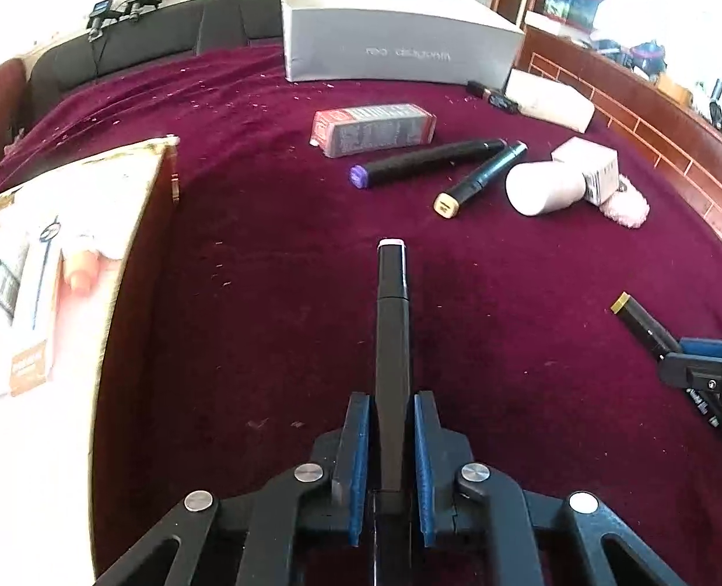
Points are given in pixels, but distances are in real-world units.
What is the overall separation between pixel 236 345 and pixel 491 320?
0.118 meters

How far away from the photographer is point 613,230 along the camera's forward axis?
9.02 inches

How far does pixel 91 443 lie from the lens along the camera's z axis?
0.074 meters

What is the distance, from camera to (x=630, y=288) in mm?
189

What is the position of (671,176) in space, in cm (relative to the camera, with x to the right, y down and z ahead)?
(81.2, -32.9, 64.6)

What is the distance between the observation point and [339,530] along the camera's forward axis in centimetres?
6.2

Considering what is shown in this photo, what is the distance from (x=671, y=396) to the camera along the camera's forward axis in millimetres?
138

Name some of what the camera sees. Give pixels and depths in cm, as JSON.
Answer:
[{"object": "orange-capped marker", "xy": [479, 179], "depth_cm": 22.3}, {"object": "small printed box", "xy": [374, 130], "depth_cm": 24.5}, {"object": "open carton", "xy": [141, 246], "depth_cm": 13.8}, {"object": "white bottle", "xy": [543, 188], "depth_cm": 20.2}, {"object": "purple-capped marker", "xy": [427, 162], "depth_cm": 23.6}, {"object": "long grey box", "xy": [398, 45], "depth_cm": 34.0}]

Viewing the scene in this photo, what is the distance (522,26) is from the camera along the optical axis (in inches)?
41.05

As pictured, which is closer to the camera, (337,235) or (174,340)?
(174,340)

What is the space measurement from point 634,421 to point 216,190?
27.7cm

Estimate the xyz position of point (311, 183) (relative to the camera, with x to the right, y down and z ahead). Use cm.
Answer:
(-3.3, -7.1, 22.4)

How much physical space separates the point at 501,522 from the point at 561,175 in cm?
22.9

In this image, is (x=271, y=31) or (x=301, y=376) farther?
(x=271, y=31)

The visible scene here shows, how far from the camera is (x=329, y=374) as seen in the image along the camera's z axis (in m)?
0.141

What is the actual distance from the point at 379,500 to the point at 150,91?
513mm

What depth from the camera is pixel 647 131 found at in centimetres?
67.4

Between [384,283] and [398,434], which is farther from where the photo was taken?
[384,283]
